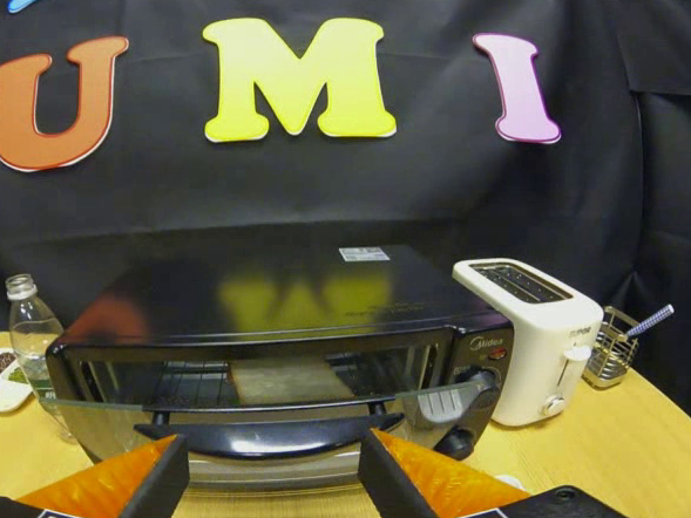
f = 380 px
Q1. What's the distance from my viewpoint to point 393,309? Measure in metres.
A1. 0.252m

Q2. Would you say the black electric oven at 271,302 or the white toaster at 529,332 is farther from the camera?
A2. the white toaster

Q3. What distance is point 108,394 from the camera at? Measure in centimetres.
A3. 22.0cm

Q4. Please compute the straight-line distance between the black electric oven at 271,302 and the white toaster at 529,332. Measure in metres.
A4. 0.235m

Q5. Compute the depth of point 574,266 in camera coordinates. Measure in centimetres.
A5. 72.1cm

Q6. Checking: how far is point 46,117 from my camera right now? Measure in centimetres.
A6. 47.6cm

